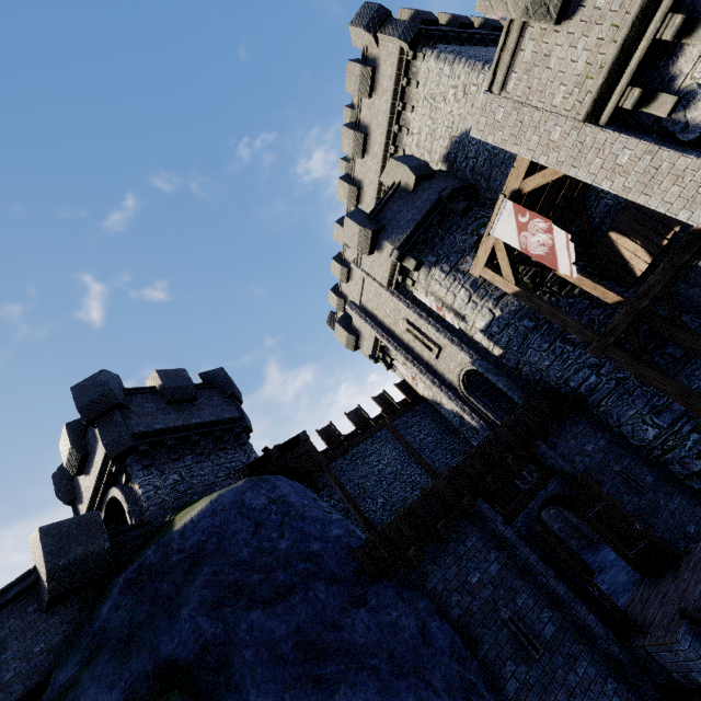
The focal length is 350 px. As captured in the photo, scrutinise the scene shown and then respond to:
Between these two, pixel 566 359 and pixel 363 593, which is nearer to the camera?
pixel 363 593

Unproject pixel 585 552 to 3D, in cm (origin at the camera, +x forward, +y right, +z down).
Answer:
(1434, 961, 827)

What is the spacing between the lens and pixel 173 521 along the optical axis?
34.2 feet

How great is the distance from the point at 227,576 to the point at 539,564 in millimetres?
7456

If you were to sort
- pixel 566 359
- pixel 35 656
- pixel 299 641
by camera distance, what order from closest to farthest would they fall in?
pixel 299 641, pixel 35 656, pixel 566 359

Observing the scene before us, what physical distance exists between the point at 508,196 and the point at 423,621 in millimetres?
10866

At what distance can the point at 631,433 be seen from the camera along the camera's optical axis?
11398mm

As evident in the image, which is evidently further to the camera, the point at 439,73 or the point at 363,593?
the point at 439,73

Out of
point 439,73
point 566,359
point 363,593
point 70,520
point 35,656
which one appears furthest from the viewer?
point 439,73

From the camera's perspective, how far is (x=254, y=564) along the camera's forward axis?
8.15 meters

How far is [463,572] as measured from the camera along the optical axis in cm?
844

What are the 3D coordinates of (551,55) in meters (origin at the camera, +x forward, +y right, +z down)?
(7.23, 4.15, -6.09)

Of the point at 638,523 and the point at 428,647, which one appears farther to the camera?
the point at 638,523

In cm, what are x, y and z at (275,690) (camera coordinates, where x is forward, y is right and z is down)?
(607, -130, 589)

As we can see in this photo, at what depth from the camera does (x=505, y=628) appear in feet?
25.5

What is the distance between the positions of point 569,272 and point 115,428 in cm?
1573

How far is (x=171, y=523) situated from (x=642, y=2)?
51.8ft

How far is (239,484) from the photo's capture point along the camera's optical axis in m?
10.4

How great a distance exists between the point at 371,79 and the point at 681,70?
1573cm

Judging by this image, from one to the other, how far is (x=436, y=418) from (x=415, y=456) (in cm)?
283

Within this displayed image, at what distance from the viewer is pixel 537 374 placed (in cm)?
1330

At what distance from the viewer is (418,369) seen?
59.3ft

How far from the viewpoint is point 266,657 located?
21.4ft
